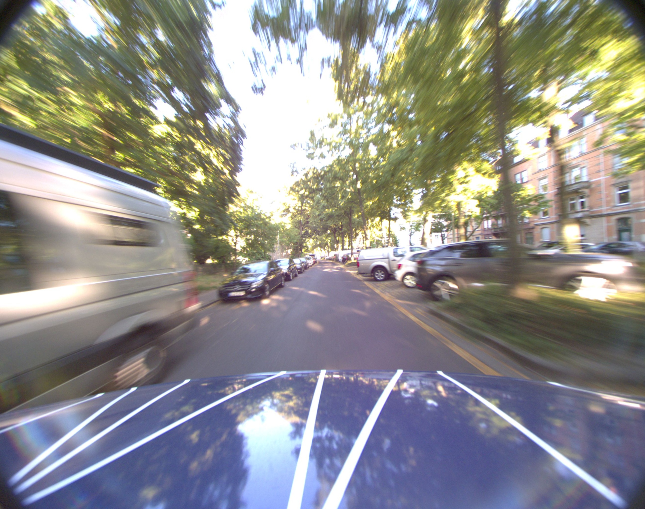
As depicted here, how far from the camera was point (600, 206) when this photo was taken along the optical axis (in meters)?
28.2

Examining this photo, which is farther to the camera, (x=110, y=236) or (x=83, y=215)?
(x=110, y=236)

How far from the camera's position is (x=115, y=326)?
238 cm

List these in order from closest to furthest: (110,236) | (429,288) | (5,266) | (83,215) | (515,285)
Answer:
(5,266) → (83,215) → (110,236) → (515,285) → (429,288)

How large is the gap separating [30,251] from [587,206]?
152 feet

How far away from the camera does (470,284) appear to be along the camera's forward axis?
5.75 meters

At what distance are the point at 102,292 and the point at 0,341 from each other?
81 centimetres

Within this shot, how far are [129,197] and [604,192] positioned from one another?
45357 millimetres

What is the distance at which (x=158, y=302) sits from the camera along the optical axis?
302 cm

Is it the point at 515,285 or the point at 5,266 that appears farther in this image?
the point at 515,285

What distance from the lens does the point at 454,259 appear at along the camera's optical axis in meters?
6.06

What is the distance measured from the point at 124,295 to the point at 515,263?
5.47 meters

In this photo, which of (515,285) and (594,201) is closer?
(515,285)

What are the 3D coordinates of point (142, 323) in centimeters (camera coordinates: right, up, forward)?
(-219, -81, 274)

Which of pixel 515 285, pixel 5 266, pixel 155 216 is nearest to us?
pixel 5 266

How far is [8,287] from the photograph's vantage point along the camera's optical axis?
1.65 meters

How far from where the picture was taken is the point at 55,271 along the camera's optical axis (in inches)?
77.3

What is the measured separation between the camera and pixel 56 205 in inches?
81.7

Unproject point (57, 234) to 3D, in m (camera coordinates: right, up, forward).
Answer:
(-2.39, 0.20, 2.03)

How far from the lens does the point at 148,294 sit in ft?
9.38

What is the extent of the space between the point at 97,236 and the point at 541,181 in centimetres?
5098

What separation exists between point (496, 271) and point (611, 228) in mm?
37960

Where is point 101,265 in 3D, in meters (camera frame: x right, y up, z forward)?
(-2.36, -0.09, 2.40)
